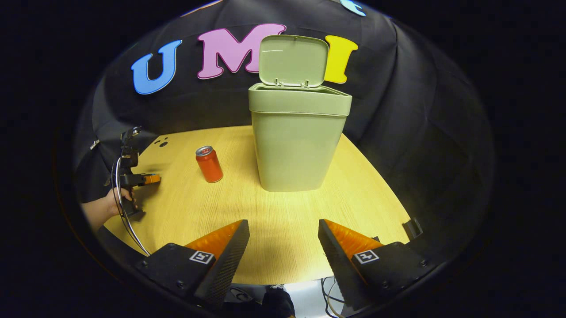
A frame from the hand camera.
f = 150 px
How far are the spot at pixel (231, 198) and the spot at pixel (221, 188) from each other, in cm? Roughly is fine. 5
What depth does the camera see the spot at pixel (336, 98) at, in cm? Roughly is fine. 22
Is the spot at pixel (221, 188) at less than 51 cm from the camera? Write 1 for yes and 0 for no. 1
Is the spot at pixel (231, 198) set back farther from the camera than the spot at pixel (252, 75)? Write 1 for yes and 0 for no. 0
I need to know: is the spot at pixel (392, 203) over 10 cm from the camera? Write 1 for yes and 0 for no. 1
